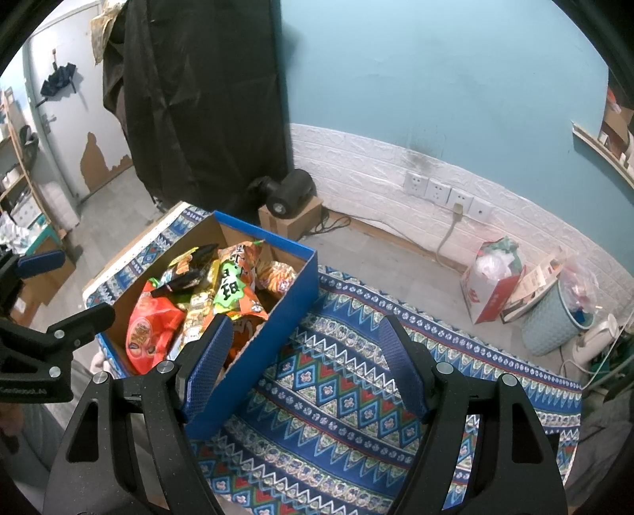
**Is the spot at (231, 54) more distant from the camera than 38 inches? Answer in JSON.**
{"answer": false}

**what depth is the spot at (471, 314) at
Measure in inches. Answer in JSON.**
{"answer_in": 28.0}

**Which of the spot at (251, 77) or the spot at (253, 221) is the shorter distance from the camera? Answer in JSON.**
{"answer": "spot at (251, 77)"}

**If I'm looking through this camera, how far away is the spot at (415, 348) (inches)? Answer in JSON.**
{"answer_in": 3.3}

